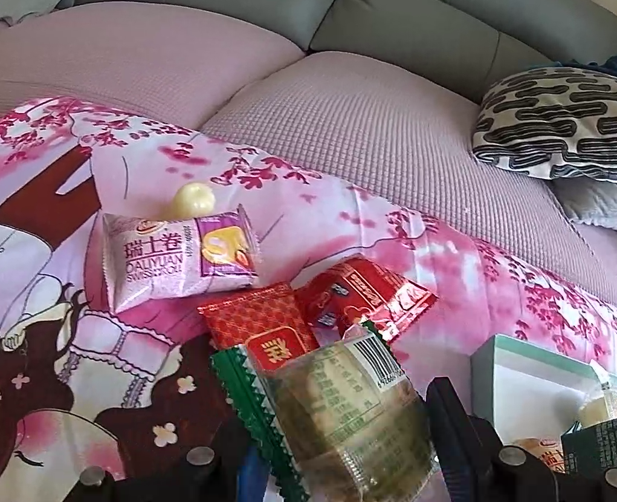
<question>Let me know the depth of the surface at <573, 169>. A rough figure will do.</question>
<answer>43 cm.</answer>
<question>Let me know the depth of the surface at <87, 153>. A rough figure will do.</question>
<answer>28 cm.</answer>
<question>Let me know the depth of the surface at <299, 443>. A rough figure will do.</question>
<answer>9 cm.</answer>
<question>Let me know the depth of the surface at <505, 168>. A rough figure will do.</question>
<answer>46 cm.</answer>
<question>Let me know the depth of the surface at <417, 464>. A rough figure will do.</question>
<answer>9 cm.</answer>
<question>Let me know the depth of the surface at <97, 390>. A rough figure will do.</question>
<answer>16 cm.</answer>
<question>Less than 30 cm from the camera: is that where the surface at <197, 431> is?</question>
<answer>Yes.</answer>
<question>In three-dimensional space, how far apart are the surface at <197, 431> and the surface at <417, 464>? A rough figure will do.</question>
<answer>12 cm.</answer>
